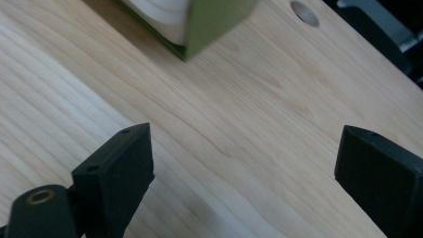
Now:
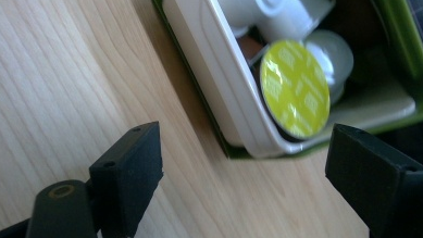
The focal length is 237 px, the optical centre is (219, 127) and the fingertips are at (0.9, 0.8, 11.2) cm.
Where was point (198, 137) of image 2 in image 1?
[142, 51]
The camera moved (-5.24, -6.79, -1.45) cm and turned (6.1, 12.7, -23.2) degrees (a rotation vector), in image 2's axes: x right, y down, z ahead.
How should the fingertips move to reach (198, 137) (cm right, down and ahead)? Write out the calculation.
Match in image 1: (142, 51)
Lens distortion: small
With the camera's turn undone = (142, 51) rotated by (-6.1, -12.7, 23.2) degrees = (119, 36)
Parallax in y = 36 − 137 = -101 px
Pixels from centre = 36 − 127 = -91 px
Depth = (focal length × move down − pixels from centre × move ahead) ÷ parallax = (237 × (-6.79) − (-91) × (-1.45)) ÷ (-101) = (-1609.23 − 131.95) ÷ (-101) = -1741.18 ÷ (-101) = 17.2 cm
Right of the camera = (x − centre x) × depth ÷ focal length = (198 − 219) × 17.2 ÷ 237 = -1.5 cm
Down from the camera = (y − centre y) × depth ÷ focal length = (137 − 127) × 17.2 ÷ 237 = 0.7 cm
Offset = (right, down, depth) − fingertips = (-1.5, 0.7, 17.2) − (0.9, 0.8, 11.2) = (-2.4, -0.1, 6.0) cm
Would closing now pinch that exact spot? no
